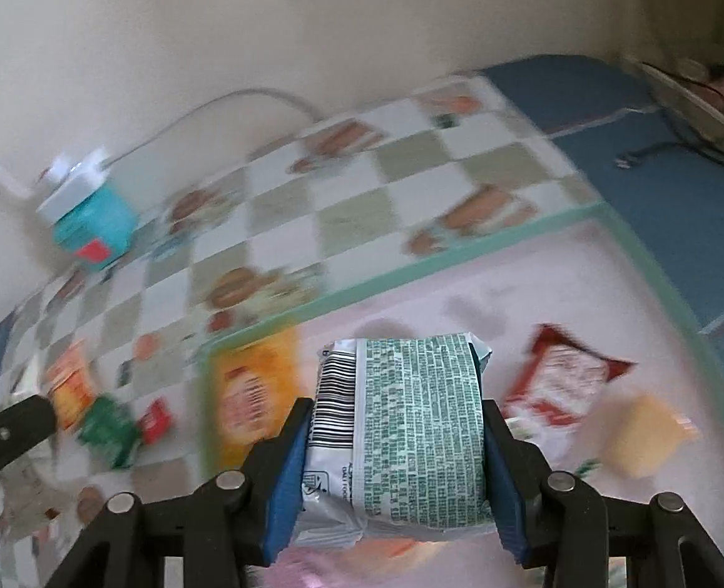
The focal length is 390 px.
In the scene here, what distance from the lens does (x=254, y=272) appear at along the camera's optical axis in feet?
1.044

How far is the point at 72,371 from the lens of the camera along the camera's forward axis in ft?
0.947

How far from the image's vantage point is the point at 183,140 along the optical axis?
1.320 ft

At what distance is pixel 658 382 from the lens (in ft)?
0.559

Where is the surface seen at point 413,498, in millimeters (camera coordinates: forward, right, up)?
(89, 13, -53)

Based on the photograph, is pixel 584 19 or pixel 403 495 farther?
pixel 584 19

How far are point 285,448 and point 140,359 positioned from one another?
287 millimetres

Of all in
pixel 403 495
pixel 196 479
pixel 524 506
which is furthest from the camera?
pixel 196 479

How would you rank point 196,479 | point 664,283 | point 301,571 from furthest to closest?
point 196,479 → point 664,283 → point 301,571

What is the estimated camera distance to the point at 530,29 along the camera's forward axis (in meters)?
0.373

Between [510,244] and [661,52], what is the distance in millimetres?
481

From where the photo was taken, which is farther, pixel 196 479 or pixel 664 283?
pixel 196 479

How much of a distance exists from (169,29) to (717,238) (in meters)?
0.544

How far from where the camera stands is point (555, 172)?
279 millimetres

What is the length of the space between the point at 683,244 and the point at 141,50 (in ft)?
1.758

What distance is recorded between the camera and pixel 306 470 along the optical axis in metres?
0.095

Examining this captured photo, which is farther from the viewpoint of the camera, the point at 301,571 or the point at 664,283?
the point at 664,283

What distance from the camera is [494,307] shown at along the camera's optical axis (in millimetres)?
233

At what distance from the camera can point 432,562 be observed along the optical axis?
6.36 inches

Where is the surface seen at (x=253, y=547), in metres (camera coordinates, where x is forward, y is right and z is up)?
(0.061, -0.022, -0.049)

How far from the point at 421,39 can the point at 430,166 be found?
193mm

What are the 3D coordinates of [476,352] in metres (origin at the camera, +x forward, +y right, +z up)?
(0.124, 0.038, -0.020)

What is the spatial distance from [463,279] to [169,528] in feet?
0.734
